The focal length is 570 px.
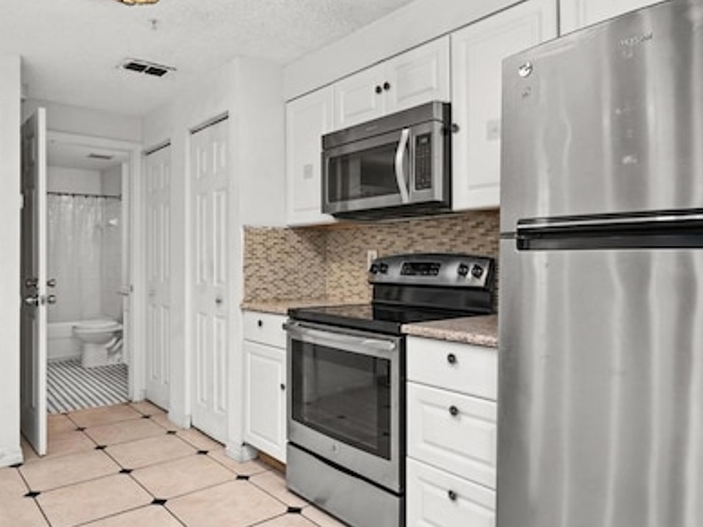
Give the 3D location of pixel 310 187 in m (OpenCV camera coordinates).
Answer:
(-0.23, -0.42, 3.14)

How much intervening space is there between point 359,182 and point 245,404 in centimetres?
141

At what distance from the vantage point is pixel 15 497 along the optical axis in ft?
8.55

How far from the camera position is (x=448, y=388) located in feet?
6.60

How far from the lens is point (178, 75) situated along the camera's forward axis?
3.46 metres

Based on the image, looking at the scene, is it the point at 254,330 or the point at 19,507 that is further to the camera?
the point at 254,330

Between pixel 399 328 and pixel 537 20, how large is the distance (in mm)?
1227

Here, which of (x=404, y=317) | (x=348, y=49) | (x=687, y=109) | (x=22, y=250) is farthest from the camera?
(x=22, y=250)

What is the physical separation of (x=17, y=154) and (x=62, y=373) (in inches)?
119

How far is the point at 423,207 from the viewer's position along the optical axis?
2.53 metres

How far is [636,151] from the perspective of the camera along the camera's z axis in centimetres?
144

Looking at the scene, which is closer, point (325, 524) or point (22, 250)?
point (325, 524)

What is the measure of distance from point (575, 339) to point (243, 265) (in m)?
2.04

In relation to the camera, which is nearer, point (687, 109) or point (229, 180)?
point (687, 109)

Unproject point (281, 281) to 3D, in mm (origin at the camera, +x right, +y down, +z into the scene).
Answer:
(-424, 108, 3362)

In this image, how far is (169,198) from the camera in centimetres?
400

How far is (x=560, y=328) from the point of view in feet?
5.13

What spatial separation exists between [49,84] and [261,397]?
245cm

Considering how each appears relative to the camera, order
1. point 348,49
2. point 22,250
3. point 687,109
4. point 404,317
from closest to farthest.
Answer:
point 687,109 → point 404,317 → point 348,49 → point 22,250

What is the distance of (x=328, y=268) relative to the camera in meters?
3.57

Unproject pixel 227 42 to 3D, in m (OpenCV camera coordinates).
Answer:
(-0.67, -1.18, 2.98)

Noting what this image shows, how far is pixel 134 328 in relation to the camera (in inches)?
173

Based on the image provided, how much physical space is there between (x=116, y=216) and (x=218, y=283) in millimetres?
3631
